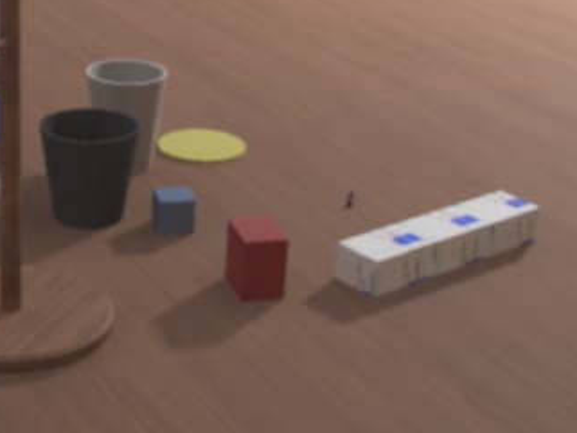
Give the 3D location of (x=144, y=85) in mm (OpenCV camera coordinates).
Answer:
(-137, -125, 1333)

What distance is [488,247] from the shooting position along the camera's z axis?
1.25 metres

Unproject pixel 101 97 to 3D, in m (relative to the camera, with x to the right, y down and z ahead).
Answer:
(-0.179, -0.114, 1.339)

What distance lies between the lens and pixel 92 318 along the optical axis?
1067 mm

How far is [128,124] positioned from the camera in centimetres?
127.2

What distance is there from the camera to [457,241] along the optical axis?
1221mm

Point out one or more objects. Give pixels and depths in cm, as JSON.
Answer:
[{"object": "coaster", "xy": [202, 146], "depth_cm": 145.4}, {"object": "cup", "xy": [88, 167], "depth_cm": 121.7}]

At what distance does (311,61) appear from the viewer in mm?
1765

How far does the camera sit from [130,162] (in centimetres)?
124.5

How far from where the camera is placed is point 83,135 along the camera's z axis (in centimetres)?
128.9

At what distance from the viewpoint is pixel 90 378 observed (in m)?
1.01
